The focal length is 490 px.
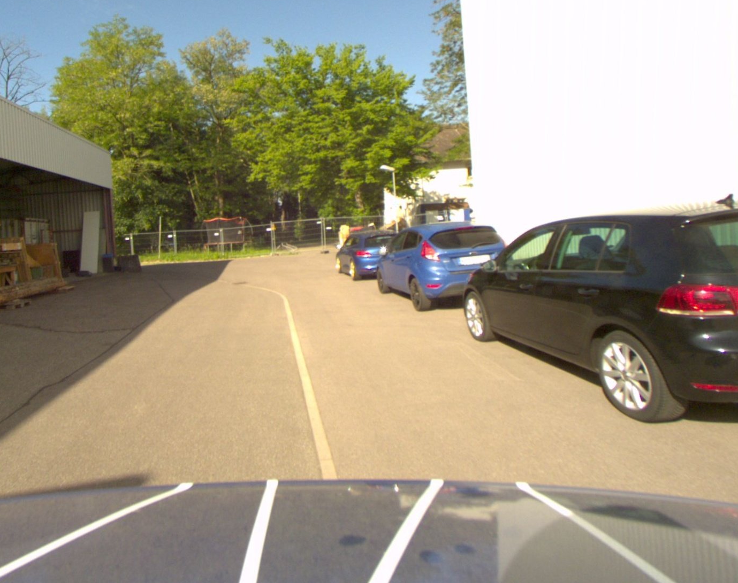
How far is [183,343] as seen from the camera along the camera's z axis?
7276 mm

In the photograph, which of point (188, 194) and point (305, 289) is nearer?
point (305, 289)

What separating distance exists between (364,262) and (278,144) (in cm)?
2017

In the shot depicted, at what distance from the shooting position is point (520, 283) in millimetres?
5687

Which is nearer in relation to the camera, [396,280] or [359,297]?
[396,280]

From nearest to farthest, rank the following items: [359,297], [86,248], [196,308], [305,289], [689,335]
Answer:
[689,335], [196,308], [359,297], [305,289], [86,248]

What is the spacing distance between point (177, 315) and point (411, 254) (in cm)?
475

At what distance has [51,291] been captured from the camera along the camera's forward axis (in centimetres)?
1196

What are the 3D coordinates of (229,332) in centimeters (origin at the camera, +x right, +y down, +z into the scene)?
(-245, 70, 812)

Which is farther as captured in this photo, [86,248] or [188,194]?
[188,194]

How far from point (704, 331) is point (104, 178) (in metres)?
21.5

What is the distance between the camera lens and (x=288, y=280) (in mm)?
16270

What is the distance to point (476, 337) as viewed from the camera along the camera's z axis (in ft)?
21.0

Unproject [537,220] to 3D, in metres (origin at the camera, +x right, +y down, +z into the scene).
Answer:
(4.16, -1.92, 13.73)

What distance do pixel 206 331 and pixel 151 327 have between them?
3.50 ft

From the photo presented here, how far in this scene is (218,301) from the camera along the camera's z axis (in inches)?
450

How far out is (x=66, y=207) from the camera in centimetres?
2018

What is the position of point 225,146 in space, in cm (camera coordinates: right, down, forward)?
(-1226, -1205, 3830)

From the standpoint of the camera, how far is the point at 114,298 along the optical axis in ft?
39.3

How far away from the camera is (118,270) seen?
20.4 metres

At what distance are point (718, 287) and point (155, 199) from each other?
32.7 m

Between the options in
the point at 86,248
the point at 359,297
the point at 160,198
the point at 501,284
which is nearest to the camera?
the point at 501,284

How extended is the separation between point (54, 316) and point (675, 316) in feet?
34.3
